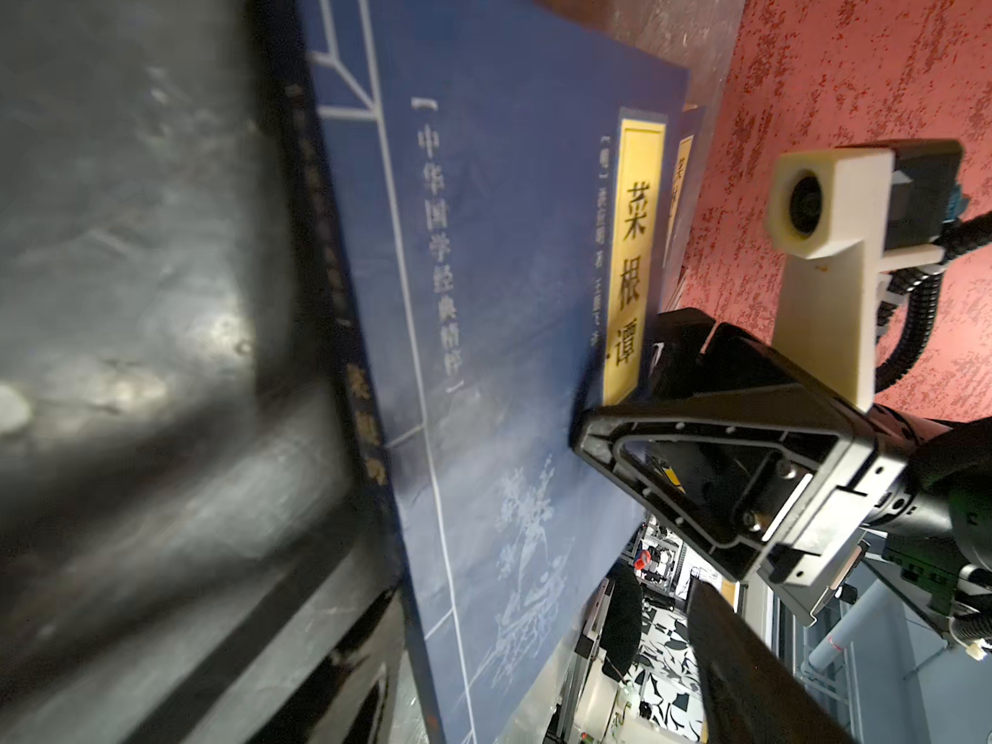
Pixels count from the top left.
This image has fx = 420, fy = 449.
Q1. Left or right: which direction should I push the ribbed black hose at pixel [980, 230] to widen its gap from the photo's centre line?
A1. right

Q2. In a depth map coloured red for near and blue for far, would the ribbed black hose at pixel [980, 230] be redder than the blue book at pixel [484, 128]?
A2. no

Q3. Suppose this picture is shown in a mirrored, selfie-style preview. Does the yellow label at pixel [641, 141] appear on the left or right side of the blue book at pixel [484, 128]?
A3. left

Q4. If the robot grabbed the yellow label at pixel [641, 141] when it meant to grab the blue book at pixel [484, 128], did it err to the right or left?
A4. right

